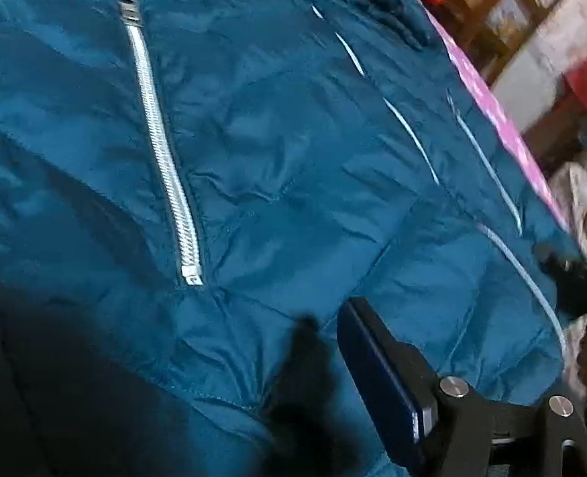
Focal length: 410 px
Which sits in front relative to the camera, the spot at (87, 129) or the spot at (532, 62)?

spot at (87, 129)

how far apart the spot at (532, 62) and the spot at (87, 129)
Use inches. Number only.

77.7

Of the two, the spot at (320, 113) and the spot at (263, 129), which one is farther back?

spot at (320, 113)

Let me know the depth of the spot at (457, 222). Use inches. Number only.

9.5

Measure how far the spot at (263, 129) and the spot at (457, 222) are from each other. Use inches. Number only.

5.2

